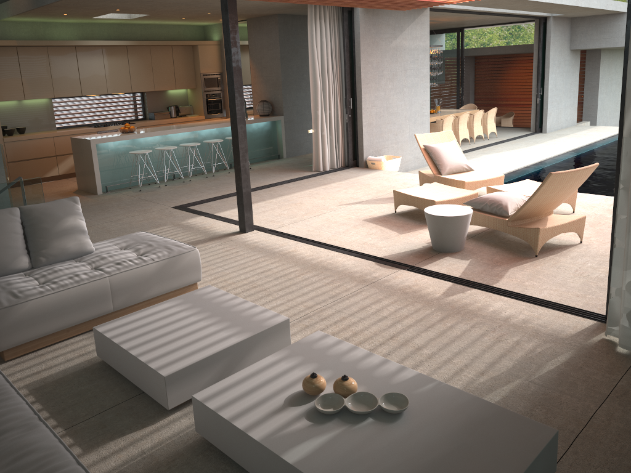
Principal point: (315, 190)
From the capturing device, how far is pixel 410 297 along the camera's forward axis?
4327mm

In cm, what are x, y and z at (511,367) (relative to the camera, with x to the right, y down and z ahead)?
(118, 106, 326)

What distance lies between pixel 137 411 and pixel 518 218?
390cm

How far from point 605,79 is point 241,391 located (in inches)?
779

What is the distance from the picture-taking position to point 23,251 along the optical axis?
4.20 meters

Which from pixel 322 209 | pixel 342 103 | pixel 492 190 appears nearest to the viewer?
pixel 492 190

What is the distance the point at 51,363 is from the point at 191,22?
9.64 meters

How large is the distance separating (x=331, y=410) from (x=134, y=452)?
1.02 meters

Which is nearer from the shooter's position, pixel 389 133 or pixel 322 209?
pixel 322 209

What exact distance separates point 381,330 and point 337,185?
198 inches

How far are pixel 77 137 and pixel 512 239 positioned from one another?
23.1ft

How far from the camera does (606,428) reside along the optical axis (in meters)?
2.68

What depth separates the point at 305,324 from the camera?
12.9ft

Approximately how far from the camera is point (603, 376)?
10.2 ft

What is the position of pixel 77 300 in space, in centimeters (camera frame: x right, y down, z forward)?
(-169, 78, 386)

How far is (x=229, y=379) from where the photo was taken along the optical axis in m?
2.83

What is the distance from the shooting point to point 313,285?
4660 millimetres

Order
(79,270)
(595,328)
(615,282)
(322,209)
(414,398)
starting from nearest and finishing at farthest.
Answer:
(414,398), (615,282), (595,328), (79,270), (322,209)

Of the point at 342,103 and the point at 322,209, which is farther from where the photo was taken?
the point at 342,103

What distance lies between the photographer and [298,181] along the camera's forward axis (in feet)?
30.0

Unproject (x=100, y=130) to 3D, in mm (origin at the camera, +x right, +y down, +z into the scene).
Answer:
(-4264, -1200, 10782)

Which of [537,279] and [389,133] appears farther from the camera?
[389,133]

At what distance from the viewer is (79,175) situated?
9.22 meters
